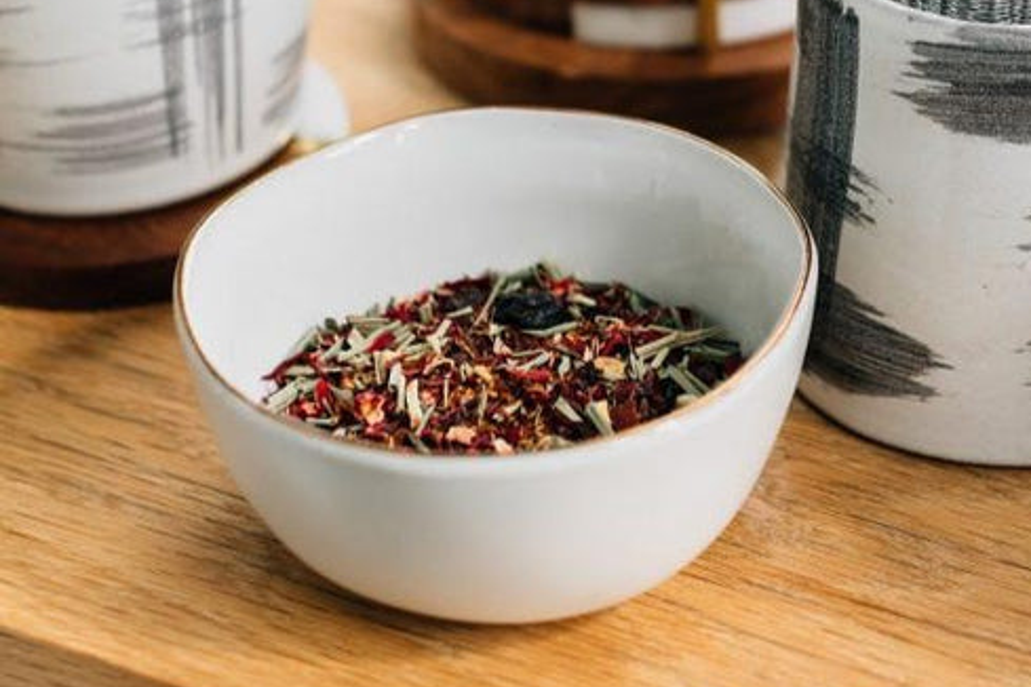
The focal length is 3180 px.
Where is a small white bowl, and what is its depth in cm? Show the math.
Pixel: (473, 230)
Endpoints: (195, 369), (808, 325)
Span in the image = √((808 - 195)² + (369 - 325)²) = 615 px
Real span ≈ 11.5 cm
Distance = focal length · real span / span in the image = 3180 · 11.5 / 615 = 59.5 cm
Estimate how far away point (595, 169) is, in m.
0.627
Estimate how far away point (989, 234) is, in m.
0.585
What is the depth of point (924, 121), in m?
0.581
